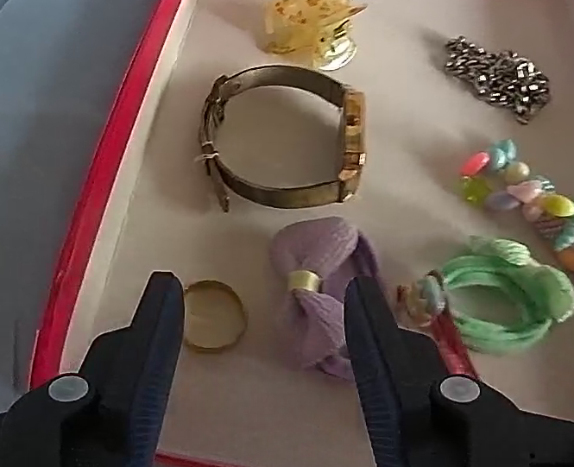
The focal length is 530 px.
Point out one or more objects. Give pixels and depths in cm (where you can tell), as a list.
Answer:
- chain (500, 75)
- gold ring (212, 317)
- bead bracelet (534, 205)
- purple hair tie (323, 304)
- red tray (116, 140): 15.9 cm
- watch (288, 140): 19.3 cm

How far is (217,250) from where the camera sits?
170 millimetres

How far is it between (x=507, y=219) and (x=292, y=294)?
91 millimetres

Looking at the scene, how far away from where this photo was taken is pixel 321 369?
154mm

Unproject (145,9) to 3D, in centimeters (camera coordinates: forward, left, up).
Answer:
(20.7, 6.1, 9.4)

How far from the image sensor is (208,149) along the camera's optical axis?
17.5 cm

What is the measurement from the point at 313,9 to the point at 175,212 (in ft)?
0.318

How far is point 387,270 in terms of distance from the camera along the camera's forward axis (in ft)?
0.573

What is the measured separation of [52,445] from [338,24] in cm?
18.4

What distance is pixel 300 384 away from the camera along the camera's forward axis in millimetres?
153

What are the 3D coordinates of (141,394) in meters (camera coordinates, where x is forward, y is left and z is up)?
(0.081, 0.023, -0.026)

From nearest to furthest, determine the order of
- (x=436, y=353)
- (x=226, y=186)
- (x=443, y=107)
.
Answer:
(x=436, y=353)
(x=226, y=186)
(x=443, y=107)

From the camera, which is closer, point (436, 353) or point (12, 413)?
point (12, 413)

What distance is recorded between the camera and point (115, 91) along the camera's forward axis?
0.186 metres

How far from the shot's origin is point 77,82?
18.3 centimetres

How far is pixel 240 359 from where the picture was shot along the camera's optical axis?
0.509ft

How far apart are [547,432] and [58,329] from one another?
11.6 centimetres

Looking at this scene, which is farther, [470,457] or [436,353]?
[436,353]
